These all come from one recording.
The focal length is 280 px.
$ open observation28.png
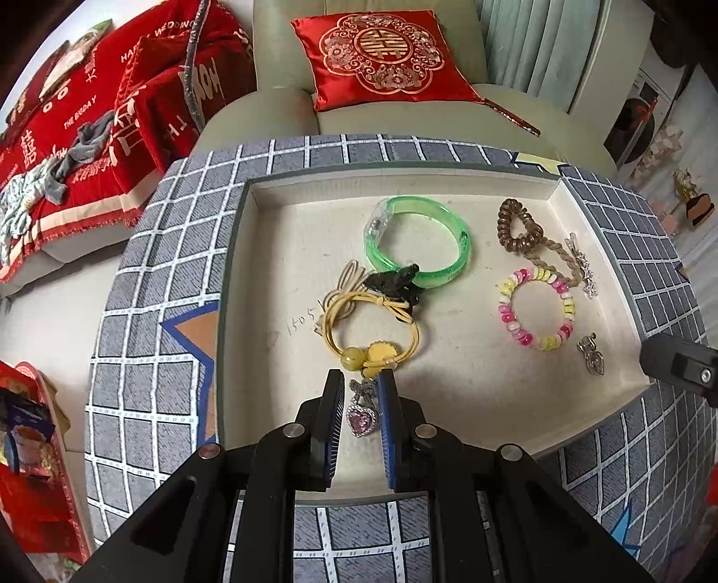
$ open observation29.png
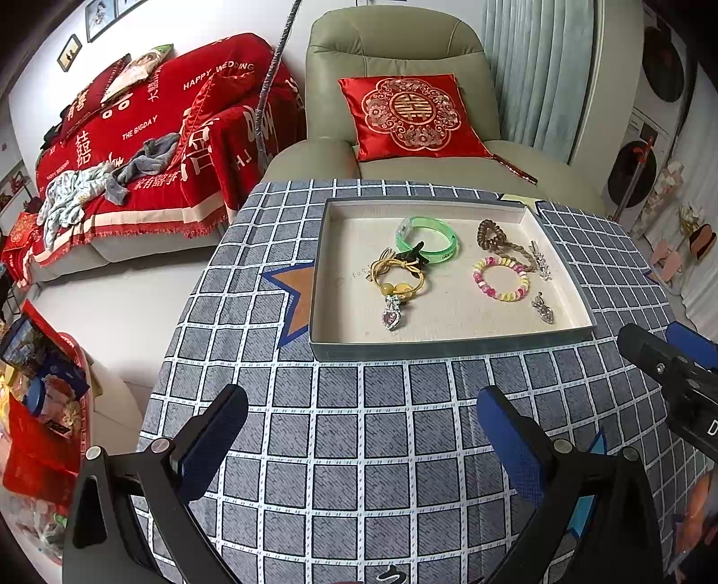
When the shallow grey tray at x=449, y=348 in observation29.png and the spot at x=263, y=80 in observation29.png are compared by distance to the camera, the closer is the shallow grey tray at x=449, y=348 in observation29.png.
